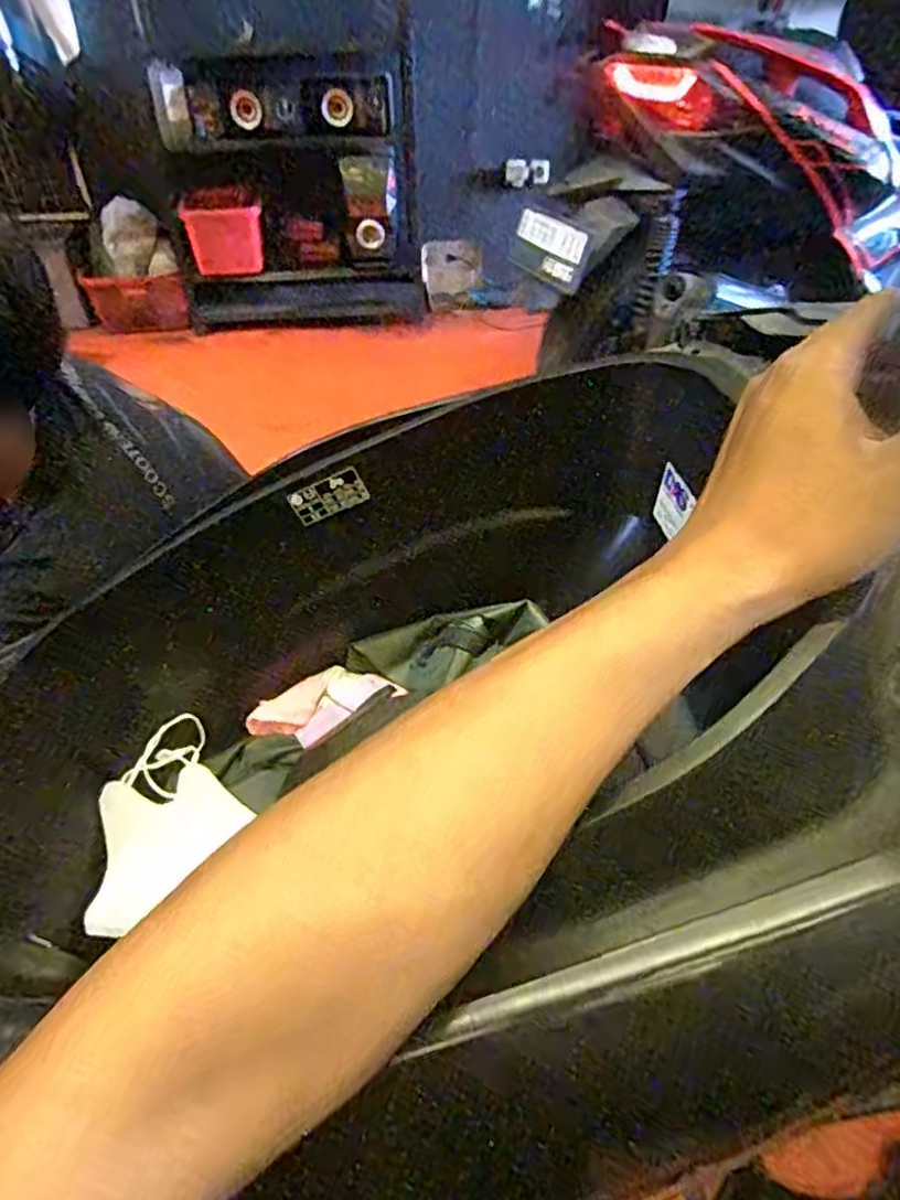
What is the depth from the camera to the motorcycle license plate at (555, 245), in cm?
150.1
